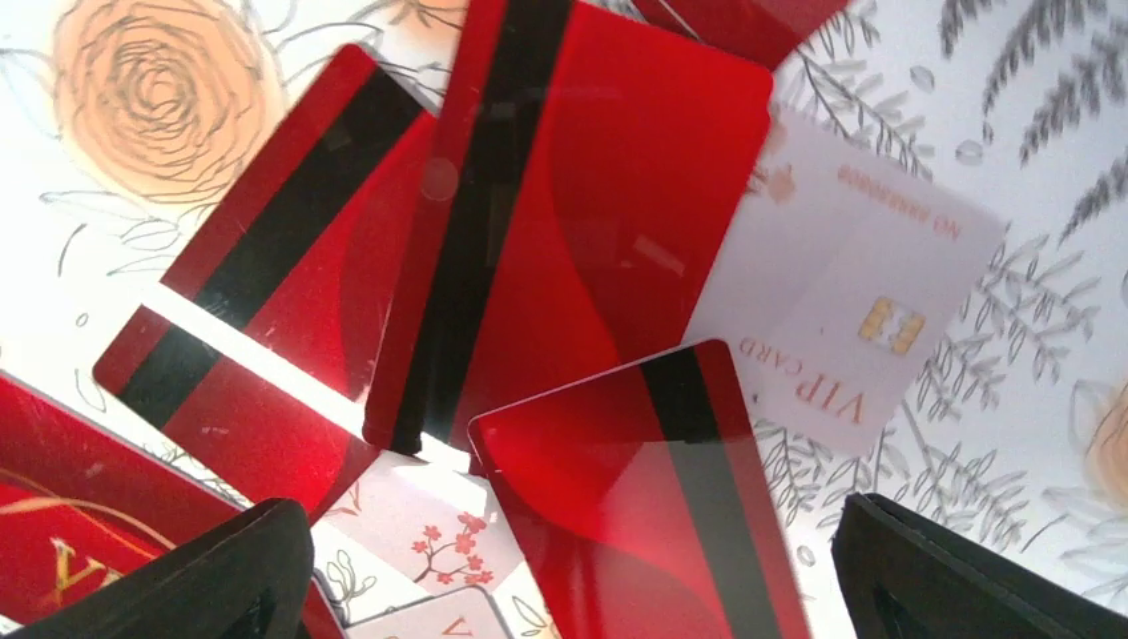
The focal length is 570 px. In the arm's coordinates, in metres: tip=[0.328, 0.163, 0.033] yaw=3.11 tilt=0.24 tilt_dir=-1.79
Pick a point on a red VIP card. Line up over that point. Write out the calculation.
Red VIP card: pixel (620, 458)
Spot straight below the gripper: (574, 464)
Error right in the picture ≈ 0.009 m
Error up in the picture ≈ 0.001 m
Picture right, in the arm's axes = (cos(yaw), sin(yaw)) = (cos(3.11), sin(3.11)) = (-1.000, 0.032)
Picture up, in the arm's axes = (-sin(yaw), cos(yaw)) = (-0.032, -1.000)
Move = error right * picture right + error up * picture up = 0.009 * (-1.000, 0.032) + 0.001 * (-0.032, -1.000) = (-0.009, -0.001) m
New position = tip + move = (0.328, 0.163) + (-0.009, -0.001) = (0.319, 0.162) m
Length of the move = sqrt((-0.009)^2 + (-0.001)^2) = 0.009 m
Lined up before the move (within 0.02 m)? 0.009 < 0.02, so yes
